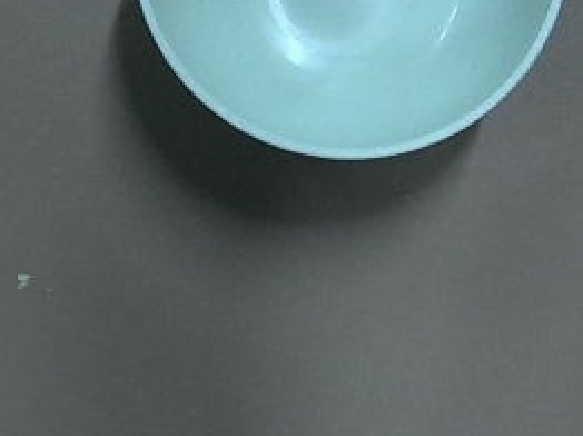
For this image, determine the depth of pixel (379,214). Answer in cm. Roughly is fine.
Answer: 37 cm.
For this image, determine the depth of pixel (36,403). Answer in cm. Roughly is fine.
Answer: 37 cm.
For this image, determine the depth of pixel (272,305). Answer in cm. Roughly is fine.
Answer: 37 cm.
For this image, determine the depth of pixel (72,187). Answer in cm. Roughly is fine.
Answer: 37 cm.
For this image, determine the depth of pixel (374,259). Answer in cm. Roughly is fine.
Answer: 37 cm.
For this image, determine the depth of pixel (521,94). Answer in cm. Roughly is fine.
Answer: 37 cm.
So how far away from us is pixel (410,390) in this picture? Answer in cm. Roughly is fine.
Answer: 37 cm.
